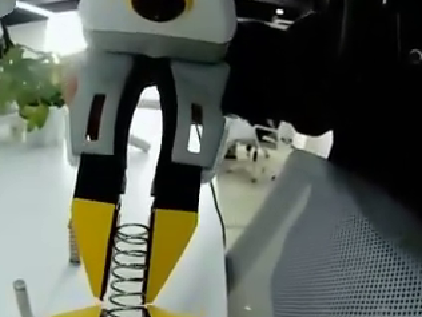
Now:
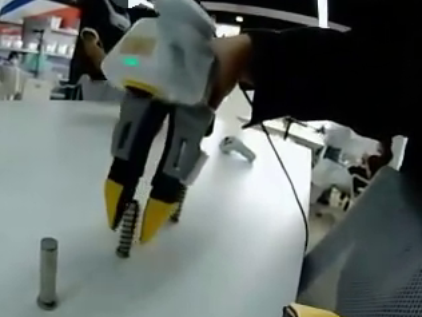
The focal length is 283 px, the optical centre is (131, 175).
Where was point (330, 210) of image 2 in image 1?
[240, 164]
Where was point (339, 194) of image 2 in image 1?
[245, 146]
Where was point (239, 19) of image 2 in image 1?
hidden
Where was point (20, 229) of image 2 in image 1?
out of view
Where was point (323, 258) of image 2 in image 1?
[247, 257]
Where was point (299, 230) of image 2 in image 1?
[214, 224]
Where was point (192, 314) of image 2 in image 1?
out of view
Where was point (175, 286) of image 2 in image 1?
out of view
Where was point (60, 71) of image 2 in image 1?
out of view
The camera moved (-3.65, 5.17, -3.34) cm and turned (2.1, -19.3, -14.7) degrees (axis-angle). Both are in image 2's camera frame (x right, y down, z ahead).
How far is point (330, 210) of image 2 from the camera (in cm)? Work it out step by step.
In image 1: (240, 164)
Lens distortion: too large to triangulate
Estimated depth ≈ 293.6 cm
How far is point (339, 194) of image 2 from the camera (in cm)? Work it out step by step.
In image 1: (245, 146)
Lens distortion: too large to triangulate
Estimated depth ≈ 293.2 cm
